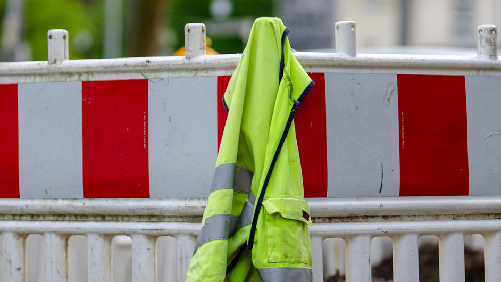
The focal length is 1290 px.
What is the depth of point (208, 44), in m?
7.895
